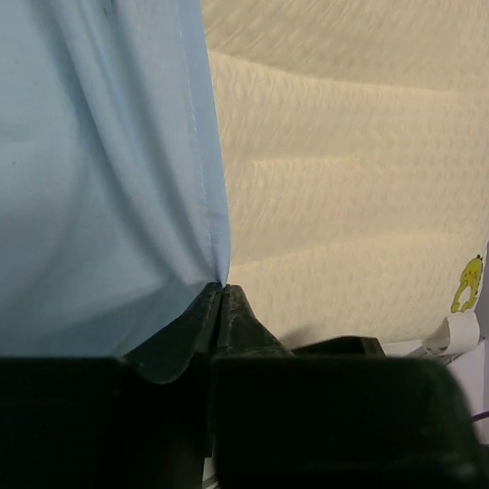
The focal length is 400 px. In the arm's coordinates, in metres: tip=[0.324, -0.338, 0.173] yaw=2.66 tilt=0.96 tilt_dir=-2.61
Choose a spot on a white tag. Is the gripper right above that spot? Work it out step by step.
White tag: at (456, 331)
Spot straight below the gripper: (146, 268)
Error right in the picture ≈ 0.301 m
Error up in the picture ≈ -0.086 m
Picture right, in the arm's axes = (cos(yaw), sin(yaw)) = (cos(2.66), sin(2.66)) = (-0.886, 0.463)
Picture up, in the arm's axes = (-sin(yaw), cos(yaw)) = (-0.463, -0.886)
Move = error right × picture right + error up × picture up = 0.301 × (-0.886, 0.463) + (-0.086) × (-0.463, -0.886) = (-0.227, 0.216) m
Target = tip + move = (0.324, -0.338) + (-0.227, 0.216) = (0.097, -0.122) m
Length of the move = √((-0.227)² + 0.216²) = 0.313 m
Lined up (within 0.02 m)? 0.313 ≥ 0.02, so no
